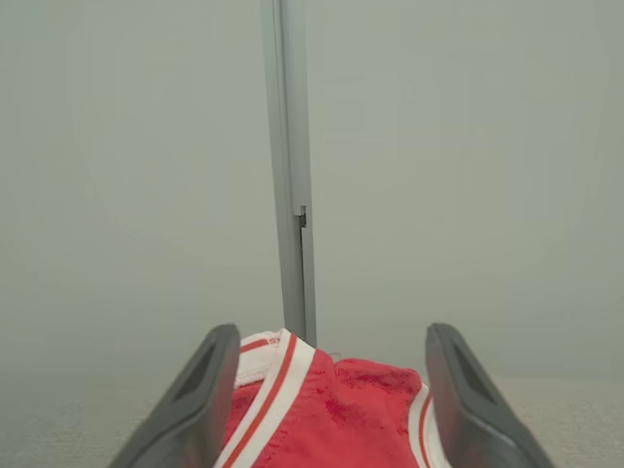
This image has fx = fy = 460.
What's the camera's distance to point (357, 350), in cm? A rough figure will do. Its depth is about 76 centimetres.
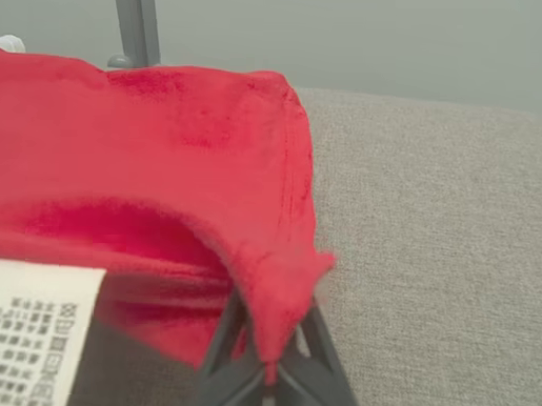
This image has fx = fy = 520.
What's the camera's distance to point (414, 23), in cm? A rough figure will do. Its depth is about 64 centimetres.
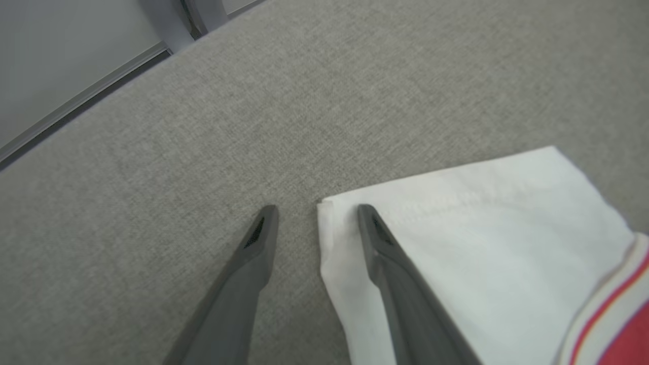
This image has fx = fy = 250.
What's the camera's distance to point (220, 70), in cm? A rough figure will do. Its depth is about 12 centimetres.
